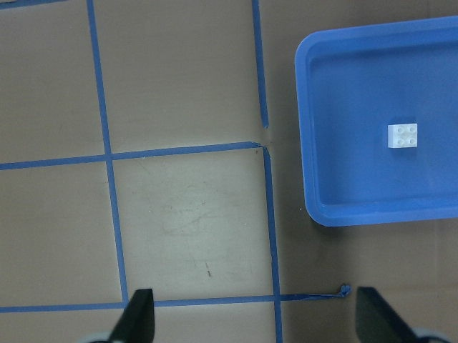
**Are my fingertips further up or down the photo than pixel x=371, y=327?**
up

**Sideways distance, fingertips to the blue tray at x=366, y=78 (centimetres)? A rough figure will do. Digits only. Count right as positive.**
+18

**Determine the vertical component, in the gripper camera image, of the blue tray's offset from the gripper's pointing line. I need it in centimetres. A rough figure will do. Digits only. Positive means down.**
-16

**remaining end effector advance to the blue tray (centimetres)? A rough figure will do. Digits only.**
33

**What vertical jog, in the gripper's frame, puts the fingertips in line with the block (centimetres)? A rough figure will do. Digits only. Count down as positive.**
-8

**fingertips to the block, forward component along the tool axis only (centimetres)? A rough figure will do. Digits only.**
31

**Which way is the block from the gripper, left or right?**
right

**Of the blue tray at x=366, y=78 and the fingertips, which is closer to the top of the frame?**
the blue tray at x=366, y=78

